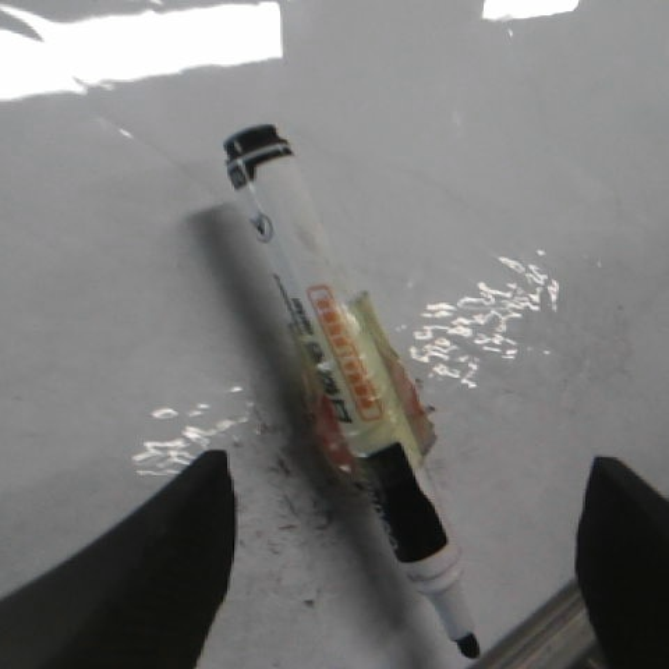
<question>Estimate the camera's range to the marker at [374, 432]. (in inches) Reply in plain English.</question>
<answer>6 inches.</answer>
